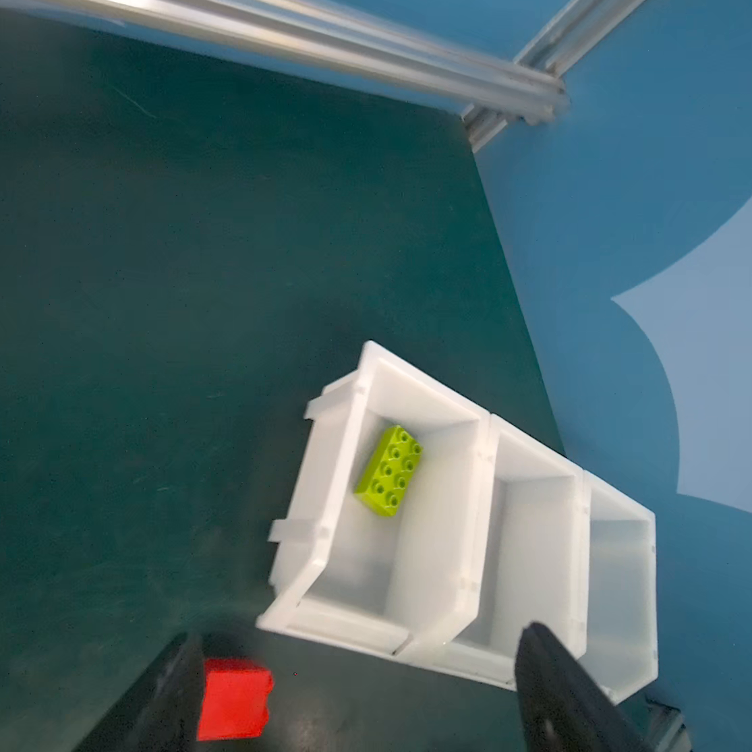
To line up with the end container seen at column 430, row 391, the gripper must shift right.
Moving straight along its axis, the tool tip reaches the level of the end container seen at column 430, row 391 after 22.4 centimetres.
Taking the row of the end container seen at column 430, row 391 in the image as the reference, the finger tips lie below it.
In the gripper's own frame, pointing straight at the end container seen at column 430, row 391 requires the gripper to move down.
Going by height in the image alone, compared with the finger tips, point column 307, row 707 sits lower.
